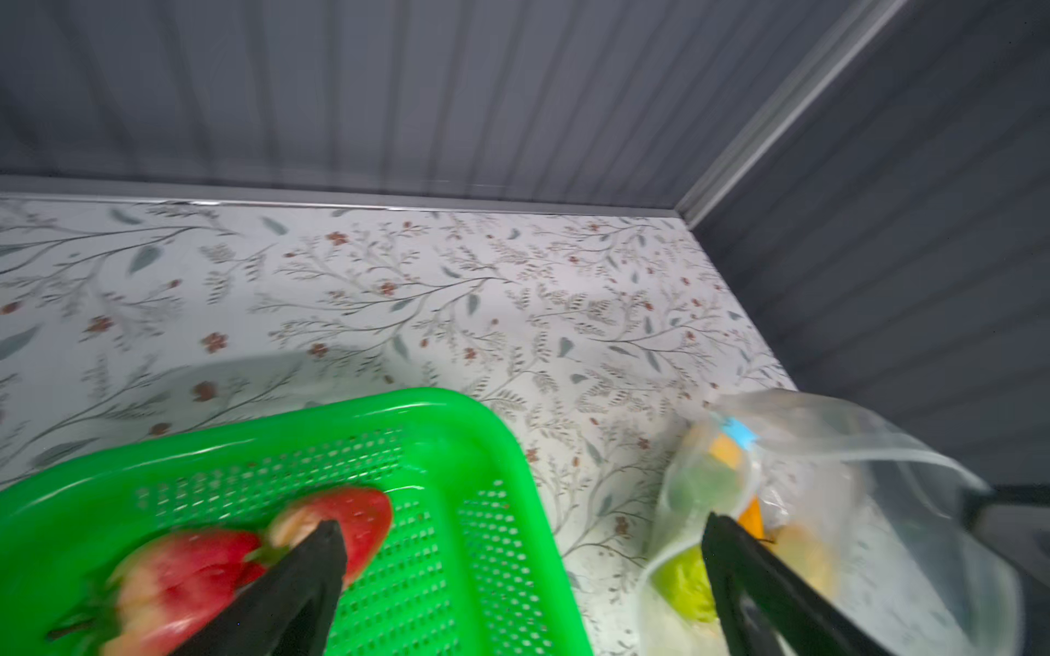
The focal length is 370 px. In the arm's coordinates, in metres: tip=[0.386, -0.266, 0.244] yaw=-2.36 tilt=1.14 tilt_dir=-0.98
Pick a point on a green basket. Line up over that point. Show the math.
Green basket: pixel (465, 584)
Going straight down, the gripper lands at: (405, 592)
Offset right in the image ≈ 0.042 m
Offset up in the image ≈ 0.004 m
Image right, in the arm's axes = (cos(yaw), sin(yaw)) = (cos(-2.36), sin(-2.36)) = (-0.710, -0.704)
Image up, in the arm's axes = (-sin(yaw), cos(yaw)) = (0.704, -0.710)
Move = offset right × image right + offset up × image up = 0.042 × (-0.710, -0.704) + 0.004 × (0.704, -0.710) = (-0.027, -0.032) m
Target = tip + move = (0.386, -0.266) + (-0.027, -0.032) = (0.359, -0.298) m
Distance to move = √((-0.027)² + (-0.032)²) = 0.042 m
Lined up before the move (within 0.02 m)? 0.042 ≥ 0.02, so no
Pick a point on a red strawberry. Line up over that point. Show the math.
Red strawberry: pixel (359, 507)
Going straight down, the gripper lands at: (405, 592)
Offset right in the image ≈ -0.043 m
Offset up in the image ≈ 0.042 m
Image right, in the arm's axes = (cos(yaw), sin(yaw)) = (cos(-2.36), sin(-2.36)) = (-0.710, -0.704)
Image up, in the arm's axes = (-sin(yaw), cos(yaw)) = (0.704, -0.710)
Move = offset right × image right + offset up × image up = -0.043 × (-0.710, -0.704) + 0.042 × (0.704, -0.710) = (0.060, 0.000) m
Target = tip + move = (0.386, -0.266) + (0.060, 0.000) = (0.446, -0.266) m
Distance to move = √(0.060² + 0.000²) = 0.060 m
Lined up before the move (within 0.02 m)? 0.060 ≥ 0.02, so no
